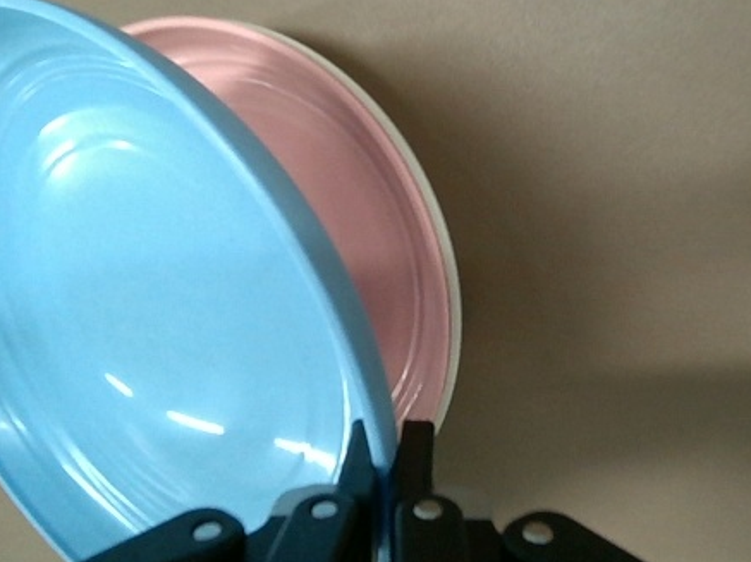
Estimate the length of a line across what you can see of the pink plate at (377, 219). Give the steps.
True size ≈ 13.8 cm
Edge pixels: (218, 19), (456, 364)
Size in the image = √((456 − 218)² + (364 − 19)²) = 419 px
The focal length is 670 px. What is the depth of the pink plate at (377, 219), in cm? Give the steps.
Distance from the camera = focal length × true size / size in the image = 670 × 13.8 / 419 = 22.1 cm
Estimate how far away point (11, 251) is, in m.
0.222
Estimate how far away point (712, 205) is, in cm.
20.5
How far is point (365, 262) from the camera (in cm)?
23.1
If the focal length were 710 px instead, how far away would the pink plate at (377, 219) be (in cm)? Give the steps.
Distance from the camera = focal length × true size / size in the image = 710 × 13.8 / 419 = 23.4 cm
